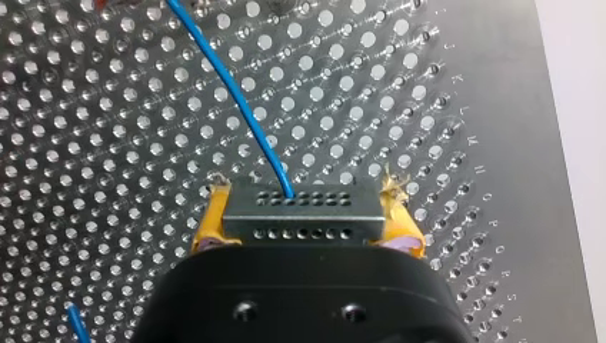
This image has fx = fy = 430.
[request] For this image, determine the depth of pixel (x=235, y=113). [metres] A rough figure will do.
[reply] I'd say 0.29 metres.
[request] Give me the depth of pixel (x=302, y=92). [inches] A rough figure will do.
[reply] 11 inches or so.
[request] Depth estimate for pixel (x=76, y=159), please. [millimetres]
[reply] Its depth is about 314 millimetres.
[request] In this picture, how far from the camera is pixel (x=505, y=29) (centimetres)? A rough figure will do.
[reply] Pixel (x=505, y=29) sits about 25 centimetres away.
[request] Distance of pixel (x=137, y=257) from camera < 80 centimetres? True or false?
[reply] true
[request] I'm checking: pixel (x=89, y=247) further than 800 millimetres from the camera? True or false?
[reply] false
